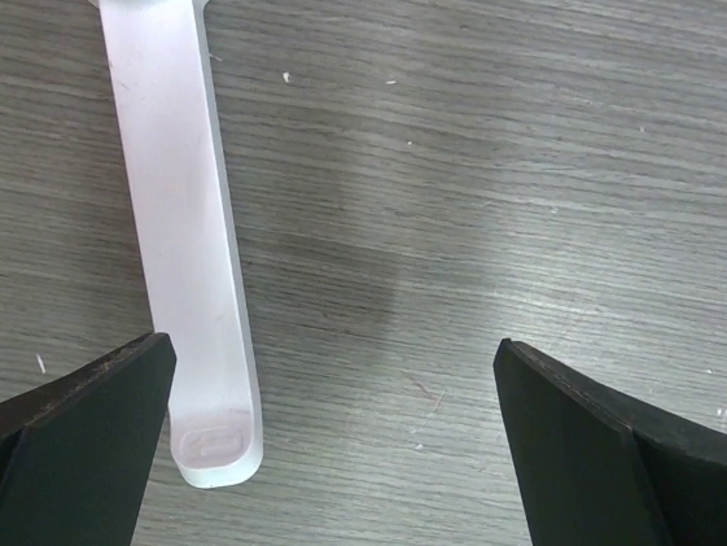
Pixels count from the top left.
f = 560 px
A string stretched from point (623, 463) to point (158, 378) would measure 10.5 cm.
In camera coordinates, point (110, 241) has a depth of 19.7 cm.
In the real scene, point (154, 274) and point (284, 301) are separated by 4.7 cm, point to point.
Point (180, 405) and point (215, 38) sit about 12.6 cm from each other.
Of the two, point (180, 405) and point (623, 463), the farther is point (180, 405).
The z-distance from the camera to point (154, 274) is 17.9 cm.
